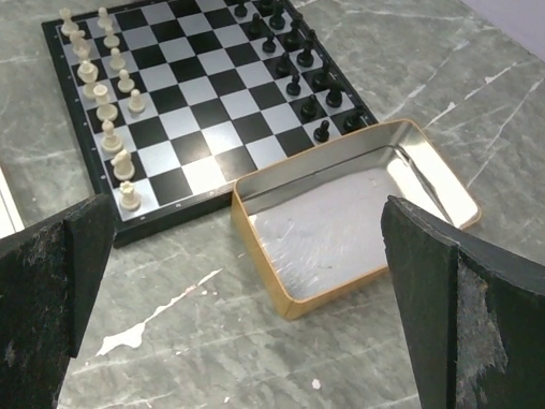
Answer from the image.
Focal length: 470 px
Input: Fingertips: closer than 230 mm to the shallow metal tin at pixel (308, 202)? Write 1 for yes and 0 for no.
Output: 0
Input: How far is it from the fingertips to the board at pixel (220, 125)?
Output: My estimate: 31.4 cm.
